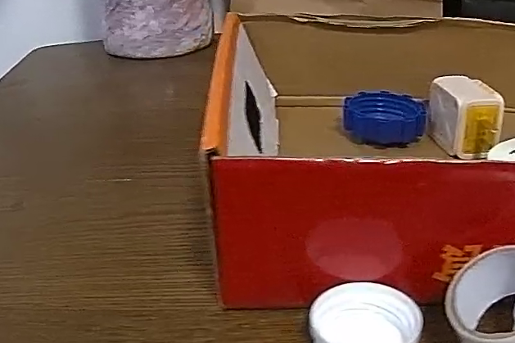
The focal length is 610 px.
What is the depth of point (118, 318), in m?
0.25
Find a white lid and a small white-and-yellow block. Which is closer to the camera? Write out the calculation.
White lid: at (364, 331), depth ≈ 21.2 cm
Small white-and-yellow block: at (466, 115), depth ≈ 33.0 cm
Compare the depths: 21.2 < 33.0
Answer: white lid
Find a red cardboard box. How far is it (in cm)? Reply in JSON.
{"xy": [475, 224], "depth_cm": 21.5}
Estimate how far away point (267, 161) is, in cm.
20.6
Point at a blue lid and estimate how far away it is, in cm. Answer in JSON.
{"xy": [384, 118], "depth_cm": 35.1}
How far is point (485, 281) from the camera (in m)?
0.22
